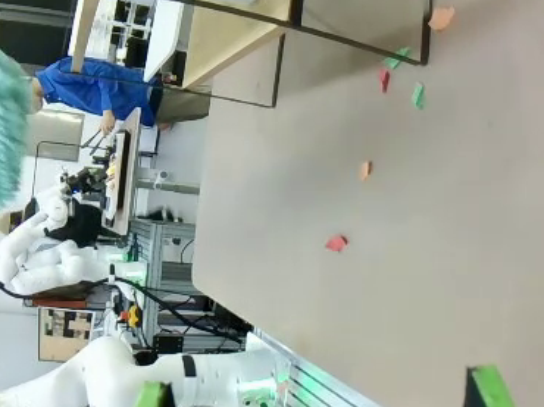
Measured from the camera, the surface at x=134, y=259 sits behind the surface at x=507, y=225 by 2.286m.
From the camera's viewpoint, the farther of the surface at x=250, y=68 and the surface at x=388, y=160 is the surface at x=250, y=68.
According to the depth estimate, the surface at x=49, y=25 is 5.129m from the camera.
